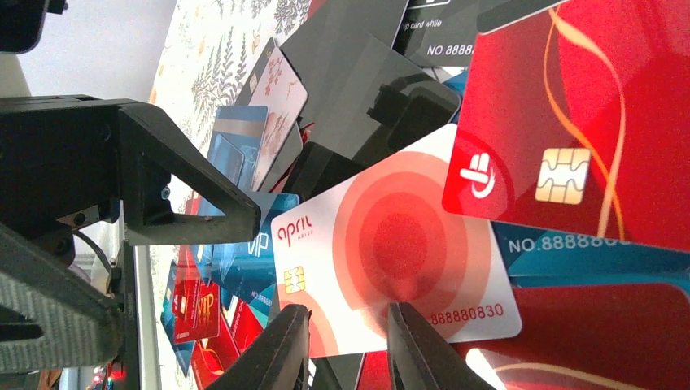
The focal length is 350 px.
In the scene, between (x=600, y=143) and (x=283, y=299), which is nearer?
(x=600, y=143)

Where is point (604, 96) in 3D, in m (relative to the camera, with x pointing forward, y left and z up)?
(0.068, -0.051, 0.020)

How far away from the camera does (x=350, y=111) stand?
130mm

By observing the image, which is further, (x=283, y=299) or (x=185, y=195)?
(x=185, y=195)

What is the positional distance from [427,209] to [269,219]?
0.088 metres

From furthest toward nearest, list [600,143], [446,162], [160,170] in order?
[160,170] > [446,162] > [600,143]

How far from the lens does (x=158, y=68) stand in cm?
45.1

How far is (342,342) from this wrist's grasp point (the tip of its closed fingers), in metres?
0.023

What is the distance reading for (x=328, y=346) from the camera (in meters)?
0.118

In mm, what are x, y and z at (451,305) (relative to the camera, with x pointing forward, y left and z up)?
(87, -26, -27)

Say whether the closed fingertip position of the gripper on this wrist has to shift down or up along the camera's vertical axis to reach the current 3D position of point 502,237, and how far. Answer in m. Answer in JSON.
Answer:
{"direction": "up", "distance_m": 0.025}

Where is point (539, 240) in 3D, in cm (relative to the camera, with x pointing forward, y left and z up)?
(7.4, -4.1, -0.9)

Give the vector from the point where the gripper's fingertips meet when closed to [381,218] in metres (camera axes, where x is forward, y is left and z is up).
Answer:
(0.013, -0.009, 0.028)

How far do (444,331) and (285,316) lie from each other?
0.131ft

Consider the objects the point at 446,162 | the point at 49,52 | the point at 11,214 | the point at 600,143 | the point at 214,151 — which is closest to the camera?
the point at 600,143

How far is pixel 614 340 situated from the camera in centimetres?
6.3

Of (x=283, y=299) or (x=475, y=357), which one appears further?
(x=283, y=299)

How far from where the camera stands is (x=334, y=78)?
0.462ft

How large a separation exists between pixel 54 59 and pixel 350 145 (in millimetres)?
511

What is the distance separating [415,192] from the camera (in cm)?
10.0

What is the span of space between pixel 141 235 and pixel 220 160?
0.246ft

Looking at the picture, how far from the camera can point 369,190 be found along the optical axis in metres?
0.114

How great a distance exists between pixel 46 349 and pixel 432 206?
10.2 cm

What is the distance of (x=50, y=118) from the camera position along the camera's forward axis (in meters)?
0.125

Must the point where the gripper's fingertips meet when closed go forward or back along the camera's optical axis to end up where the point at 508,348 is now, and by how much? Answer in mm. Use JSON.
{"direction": "back", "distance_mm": 19}

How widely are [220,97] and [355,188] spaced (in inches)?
6.83

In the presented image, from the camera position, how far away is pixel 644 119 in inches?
2.48
